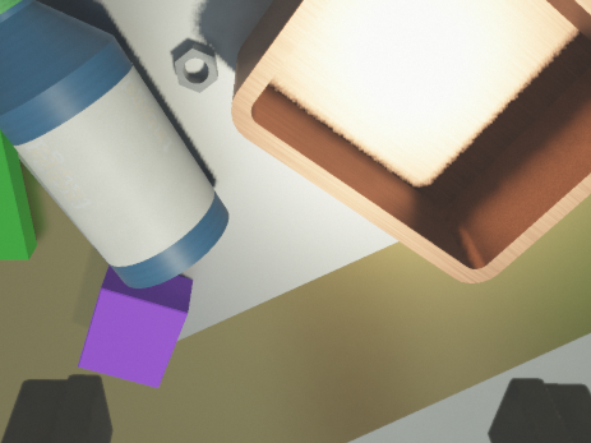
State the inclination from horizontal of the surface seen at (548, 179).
about 90°
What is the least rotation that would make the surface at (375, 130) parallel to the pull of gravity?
about 90°
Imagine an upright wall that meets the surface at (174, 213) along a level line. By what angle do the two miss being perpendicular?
about 38°
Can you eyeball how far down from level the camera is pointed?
about 59°
